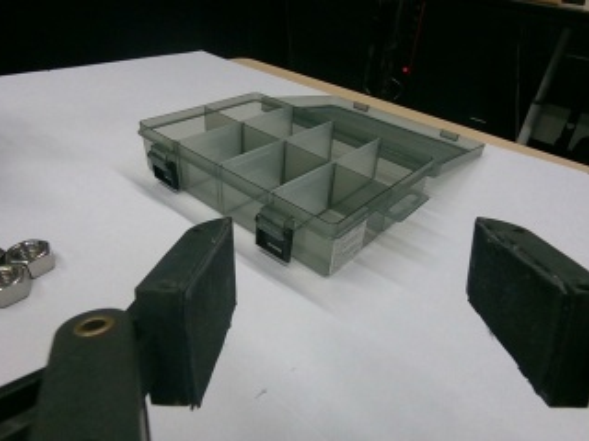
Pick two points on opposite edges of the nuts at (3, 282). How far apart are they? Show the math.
True span ≈ 2.2 cm
Edges: (3, 265), (3, 307)
Span in pixels = 307 - 265 = 42 px
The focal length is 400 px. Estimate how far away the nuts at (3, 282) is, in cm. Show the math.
Distance = focal length × true span / span in pixels = 400 × 2.2 / 42 = 21.0 cm
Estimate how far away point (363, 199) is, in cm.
28.1
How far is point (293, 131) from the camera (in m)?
0.39
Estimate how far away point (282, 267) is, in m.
0.25
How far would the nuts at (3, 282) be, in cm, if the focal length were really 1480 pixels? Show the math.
Distance = focal length × true span / span in pixels = 1480 × 2.2 / 42 = 77.5 cm
